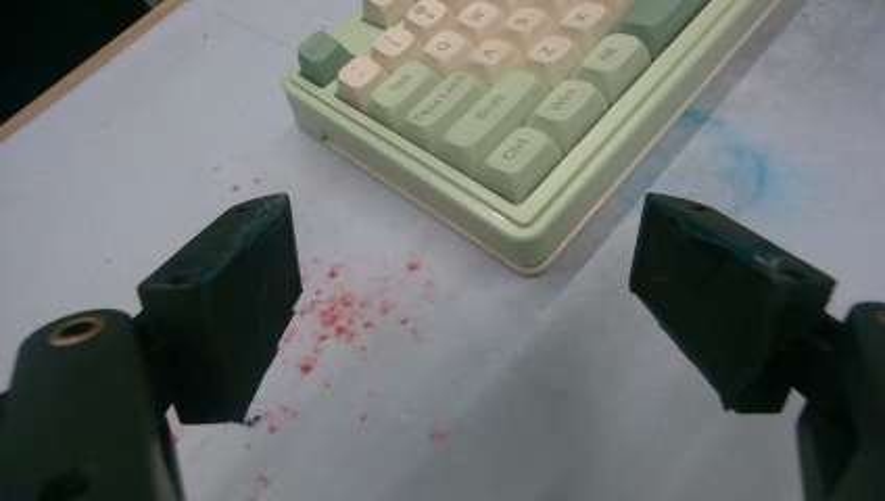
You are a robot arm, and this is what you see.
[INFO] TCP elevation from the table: 0.04 m
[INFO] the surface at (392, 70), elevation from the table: 0.03 m
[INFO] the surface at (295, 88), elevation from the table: 0.03 m
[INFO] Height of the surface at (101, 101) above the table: 0.00 m
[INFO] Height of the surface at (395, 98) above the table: 0.03 m
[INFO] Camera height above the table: 0.13 m
